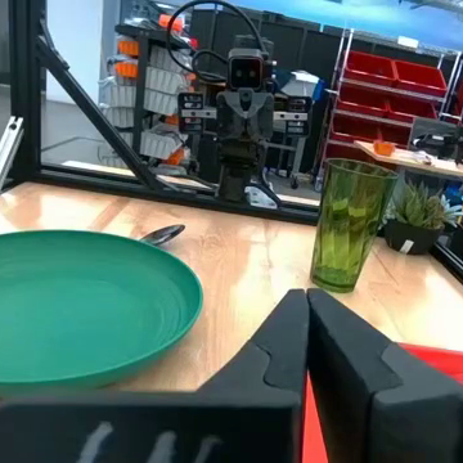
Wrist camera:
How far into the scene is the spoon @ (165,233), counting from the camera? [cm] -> ~57.3 cm
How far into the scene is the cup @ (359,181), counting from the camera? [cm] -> ~48.9 cm
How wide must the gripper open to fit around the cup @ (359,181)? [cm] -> ~7.0 cm
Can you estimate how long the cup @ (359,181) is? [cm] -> ~16.7 cm
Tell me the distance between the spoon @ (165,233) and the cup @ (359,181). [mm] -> ~269 mm
